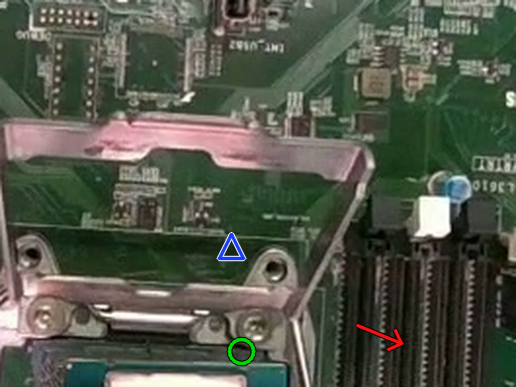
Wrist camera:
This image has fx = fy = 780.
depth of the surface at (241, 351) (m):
0.167
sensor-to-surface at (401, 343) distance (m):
0.185
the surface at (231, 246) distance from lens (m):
0.181
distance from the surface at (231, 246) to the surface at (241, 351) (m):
0.025
